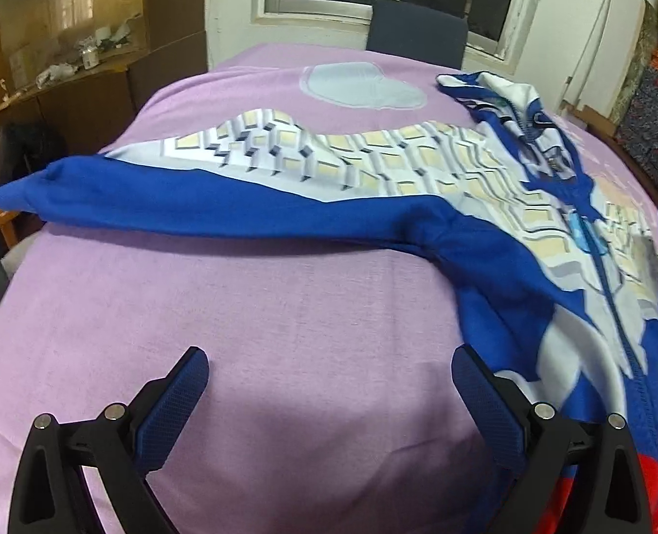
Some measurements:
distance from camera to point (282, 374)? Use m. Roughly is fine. In camera coordinates, point (282, 374) has a depth of 0.12 meters.
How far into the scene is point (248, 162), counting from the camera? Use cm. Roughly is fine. The distance from the camera to point (248, 162) is 19 centimeters.
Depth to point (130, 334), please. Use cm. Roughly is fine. Point (130, 334) has a depth from the camera of 12 centimeters.
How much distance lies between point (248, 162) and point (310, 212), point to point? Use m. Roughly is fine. Point (248, 162) and point (310, 212) are 0.08 meters apart.
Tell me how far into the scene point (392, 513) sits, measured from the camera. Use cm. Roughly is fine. Point (392, 513) sits 9 centimeters from the camera.
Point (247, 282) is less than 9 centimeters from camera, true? No
